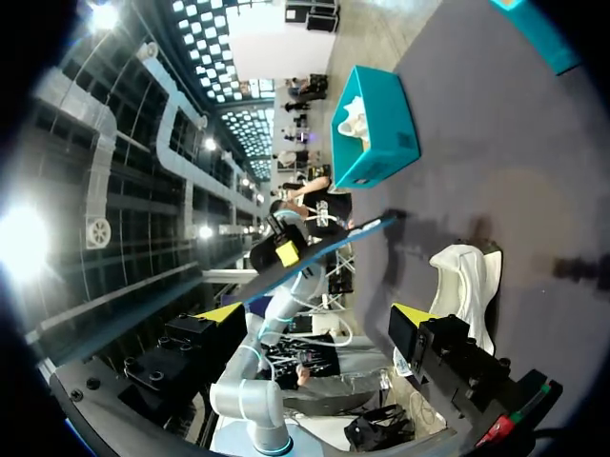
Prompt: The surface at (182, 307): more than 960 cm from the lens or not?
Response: Nope

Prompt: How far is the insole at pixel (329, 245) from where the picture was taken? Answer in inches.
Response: ~10 in

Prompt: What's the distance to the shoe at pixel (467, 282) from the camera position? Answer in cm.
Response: ~22 cm

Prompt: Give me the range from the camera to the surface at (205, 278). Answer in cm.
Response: ~621 cm

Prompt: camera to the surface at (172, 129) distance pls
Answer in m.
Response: ~4.02 m

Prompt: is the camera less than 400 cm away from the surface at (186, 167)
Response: Nope

